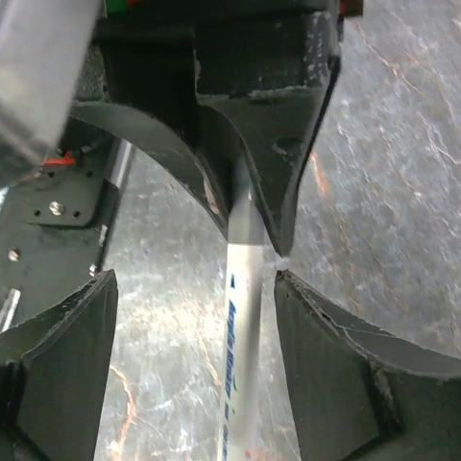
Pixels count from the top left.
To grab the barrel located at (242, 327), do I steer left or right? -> right
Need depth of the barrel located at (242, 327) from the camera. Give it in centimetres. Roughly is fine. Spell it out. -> fifteen centimetres
